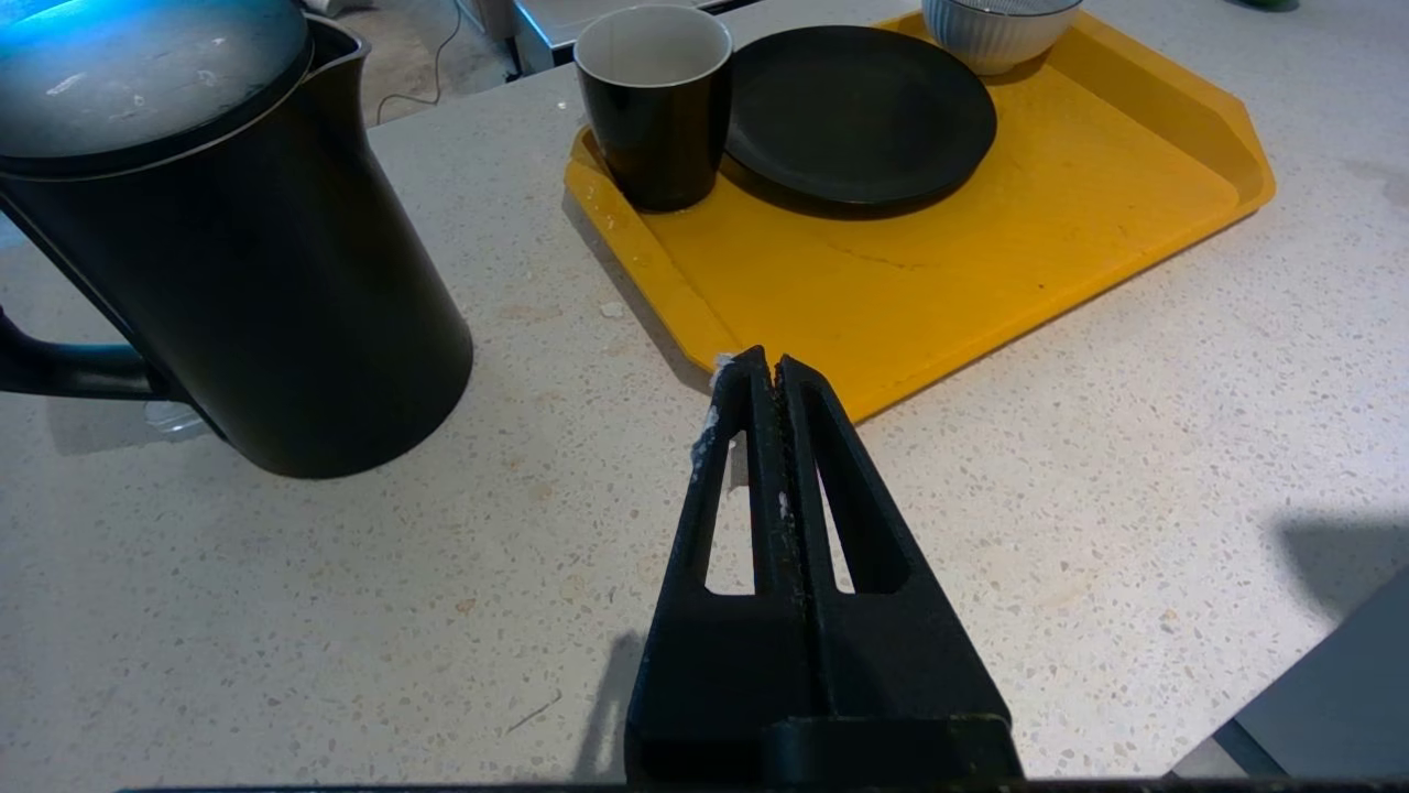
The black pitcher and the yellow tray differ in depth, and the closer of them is the black pitcher.
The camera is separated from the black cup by 0.456 m.
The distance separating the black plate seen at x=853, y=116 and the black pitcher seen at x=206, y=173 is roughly 0.415 m.
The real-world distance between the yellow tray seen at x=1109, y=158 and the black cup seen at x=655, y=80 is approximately 0.325 m.
